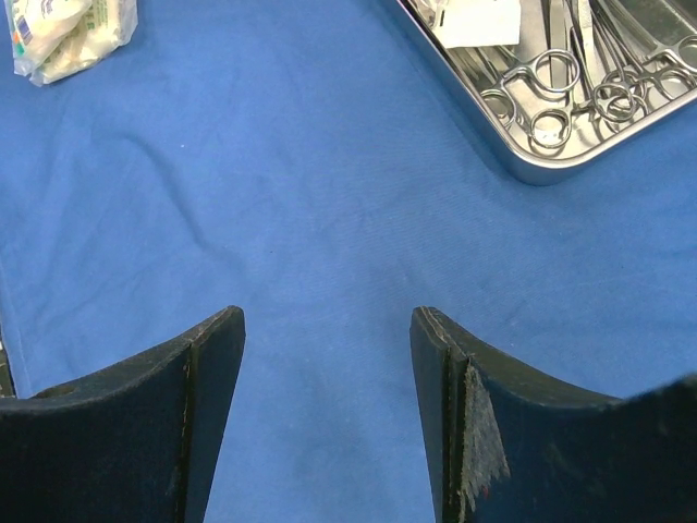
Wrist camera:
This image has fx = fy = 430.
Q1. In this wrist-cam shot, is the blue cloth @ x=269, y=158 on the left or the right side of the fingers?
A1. left

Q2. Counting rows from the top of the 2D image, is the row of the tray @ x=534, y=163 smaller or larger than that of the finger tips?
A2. smaller

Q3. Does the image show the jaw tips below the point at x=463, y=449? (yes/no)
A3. no

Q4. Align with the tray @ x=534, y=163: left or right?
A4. right

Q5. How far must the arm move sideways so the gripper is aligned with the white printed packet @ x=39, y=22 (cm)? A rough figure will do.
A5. 23 centimeters to the left

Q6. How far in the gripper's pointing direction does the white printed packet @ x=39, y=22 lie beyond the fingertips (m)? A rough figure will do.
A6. 0.28 meters

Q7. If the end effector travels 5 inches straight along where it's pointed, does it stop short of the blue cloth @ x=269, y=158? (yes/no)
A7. yes

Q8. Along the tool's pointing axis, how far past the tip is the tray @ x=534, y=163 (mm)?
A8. 102 millimeters

